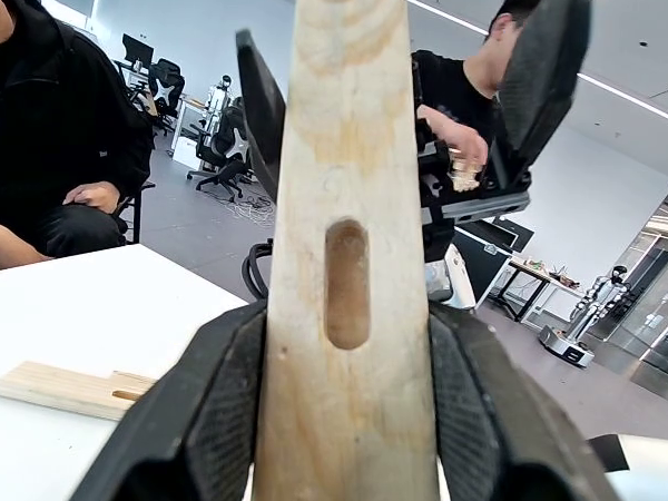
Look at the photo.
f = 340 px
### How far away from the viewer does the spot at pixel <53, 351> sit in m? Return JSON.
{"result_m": 0.387}

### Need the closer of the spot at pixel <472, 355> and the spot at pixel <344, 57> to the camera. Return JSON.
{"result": "spot at pixel <472, 355>"}

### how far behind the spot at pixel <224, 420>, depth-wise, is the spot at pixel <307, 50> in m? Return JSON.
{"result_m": 0.047}

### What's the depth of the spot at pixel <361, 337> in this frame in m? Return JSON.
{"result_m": 0.080}

